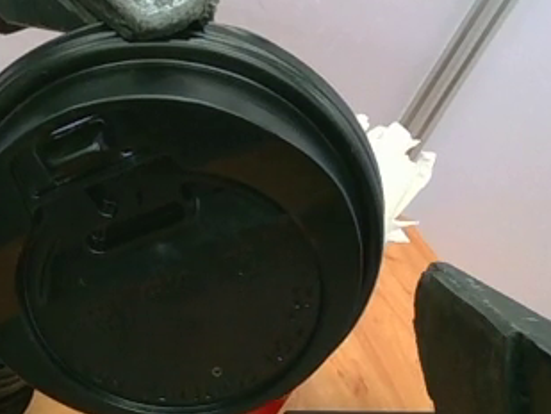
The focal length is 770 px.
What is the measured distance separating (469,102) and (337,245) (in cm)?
84.2

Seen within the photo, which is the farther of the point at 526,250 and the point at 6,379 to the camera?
the point at 526,250

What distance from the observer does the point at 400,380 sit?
0.71 meters

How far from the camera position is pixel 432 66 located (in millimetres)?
951

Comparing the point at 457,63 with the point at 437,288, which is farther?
the point at 457,63

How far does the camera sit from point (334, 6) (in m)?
0.84

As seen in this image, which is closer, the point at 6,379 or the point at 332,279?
the point at 332,279

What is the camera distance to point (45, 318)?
142 millimetres

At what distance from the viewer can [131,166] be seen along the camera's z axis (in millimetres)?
127

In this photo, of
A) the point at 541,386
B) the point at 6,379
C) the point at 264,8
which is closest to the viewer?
the point at 541,386

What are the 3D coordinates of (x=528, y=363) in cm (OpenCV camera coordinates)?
(3.1, 1.9, 9.8)

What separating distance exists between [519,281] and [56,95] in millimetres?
791

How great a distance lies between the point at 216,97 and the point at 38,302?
0.05 m

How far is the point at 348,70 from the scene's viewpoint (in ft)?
2.97

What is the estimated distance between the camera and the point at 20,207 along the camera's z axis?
12.8 centimetres

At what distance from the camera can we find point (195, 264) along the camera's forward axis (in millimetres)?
140

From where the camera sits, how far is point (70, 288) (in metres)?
0.14

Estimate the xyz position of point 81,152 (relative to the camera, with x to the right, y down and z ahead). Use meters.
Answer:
(-0.032, -0.009, 0.124)

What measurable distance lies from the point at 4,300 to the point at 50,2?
0.07 metres

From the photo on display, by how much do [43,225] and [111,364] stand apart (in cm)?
3.5

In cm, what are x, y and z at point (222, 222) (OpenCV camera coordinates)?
(-1.0, 0.3, 13.6)

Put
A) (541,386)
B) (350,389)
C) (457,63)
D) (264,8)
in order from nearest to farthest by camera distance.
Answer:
(541,386) → (350,389) → (264,8) → (457,63)

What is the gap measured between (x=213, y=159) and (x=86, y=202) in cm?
2.3
